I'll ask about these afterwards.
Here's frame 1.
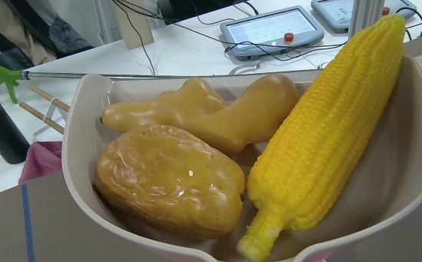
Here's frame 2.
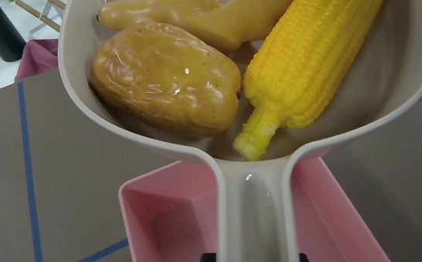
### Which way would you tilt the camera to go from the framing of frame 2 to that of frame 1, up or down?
Up.

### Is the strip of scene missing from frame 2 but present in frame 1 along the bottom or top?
Top.

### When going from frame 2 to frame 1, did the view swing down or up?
Up.

